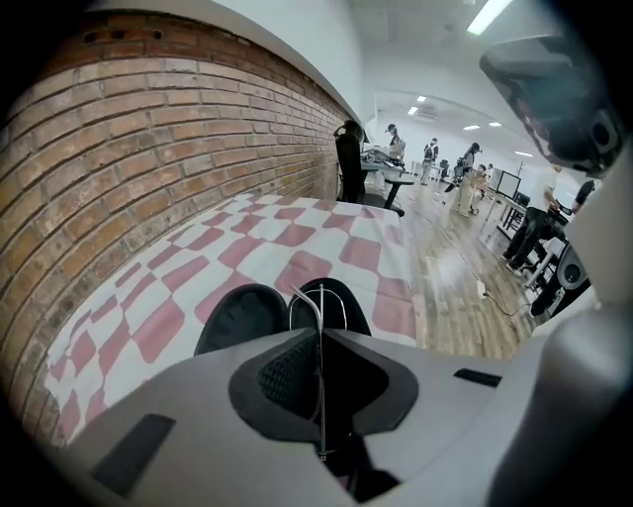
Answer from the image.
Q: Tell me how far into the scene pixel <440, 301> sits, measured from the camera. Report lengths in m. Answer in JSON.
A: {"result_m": 0.967}
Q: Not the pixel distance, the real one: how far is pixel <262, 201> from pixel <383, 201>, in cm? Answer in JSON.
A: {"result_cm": 120.5}
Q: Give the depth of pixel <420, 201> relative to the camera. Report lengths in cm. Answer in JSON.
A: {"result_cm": 281.3}
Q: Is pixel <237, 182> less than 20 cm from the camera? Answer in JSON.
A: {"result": false}
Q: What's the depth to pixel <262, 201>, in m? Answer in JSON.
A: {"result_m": 0.457}
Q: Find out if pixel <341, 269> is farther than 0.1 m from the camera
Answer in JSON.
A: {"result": true}
